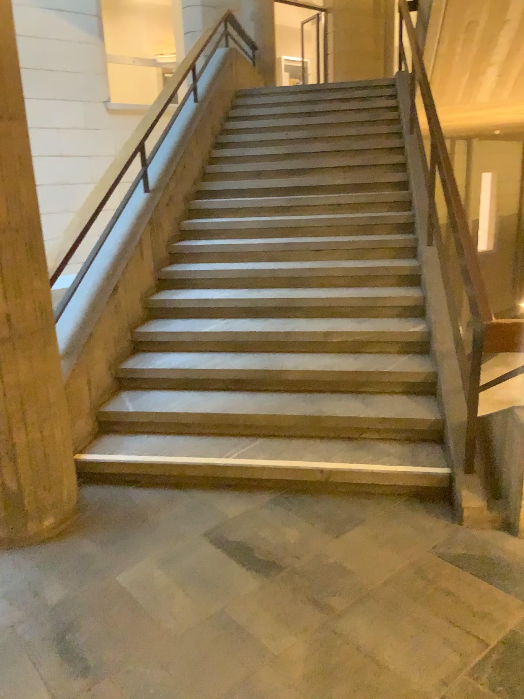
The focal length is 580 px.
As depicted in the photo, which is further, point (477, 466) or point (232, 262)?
point (232, 262)

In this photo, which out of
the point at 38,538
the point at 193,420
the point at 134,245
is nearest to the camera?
the point at 38,538

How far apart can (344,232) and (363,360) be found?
138 cm

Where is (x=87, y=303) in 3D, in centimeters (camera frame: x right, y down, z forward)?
(-96, -21, 323)

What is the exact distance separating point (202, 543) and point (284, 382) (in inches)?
47.4

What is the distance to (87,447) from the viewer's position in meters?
3.28

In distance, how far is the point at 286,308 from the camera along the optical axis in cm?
400

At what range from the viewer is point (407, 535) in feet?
8.34

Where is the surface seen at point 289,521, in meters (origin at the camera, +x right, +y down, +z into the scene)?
(0.13, 0.83, 2.69)

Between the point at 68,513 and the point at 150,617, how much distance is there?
0.79 m

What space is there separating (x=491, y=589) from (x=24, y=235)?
90.6 inches

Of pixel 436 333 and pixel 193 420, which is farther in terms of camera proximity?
pixel 436 333

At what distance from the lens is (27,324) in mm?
2453

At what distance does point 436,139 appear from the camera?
3.97 meters

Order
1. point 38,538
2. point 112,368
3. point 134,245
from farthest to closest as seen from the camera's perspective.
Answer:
point 134,245, point 112,368, point 38,538

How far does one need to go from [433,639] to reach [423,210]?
9.56 ft

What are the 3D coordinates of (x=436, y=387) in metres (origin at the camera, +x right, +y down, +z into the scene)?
(1.01, 0.26, 3.34)

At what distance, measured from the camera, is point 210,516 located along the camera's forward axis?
2.76 metres

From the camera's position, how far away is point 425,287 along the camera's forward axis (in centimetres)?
383

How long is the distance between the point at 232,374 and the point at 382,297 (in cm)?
118

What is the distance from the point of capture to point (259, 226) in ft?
15.5

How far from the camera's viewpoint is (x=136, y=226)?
13.7ft

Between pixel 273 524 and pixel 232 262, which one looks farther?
pixel 232 262
